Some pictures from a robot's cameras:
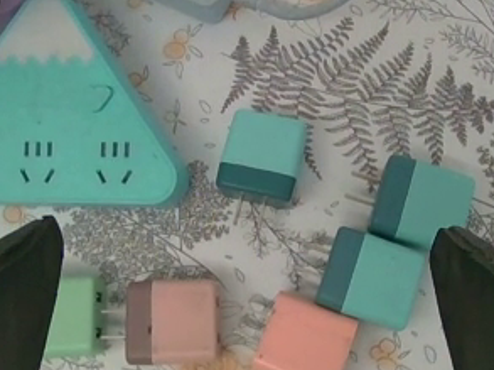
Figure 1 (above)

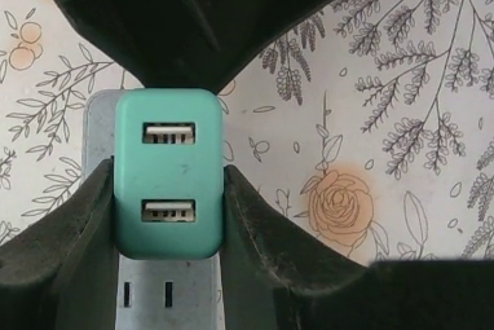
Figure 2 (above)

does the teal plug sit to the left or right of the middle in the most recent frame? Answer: Left.
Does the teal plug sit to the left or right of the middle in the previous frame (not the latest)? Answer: Right.
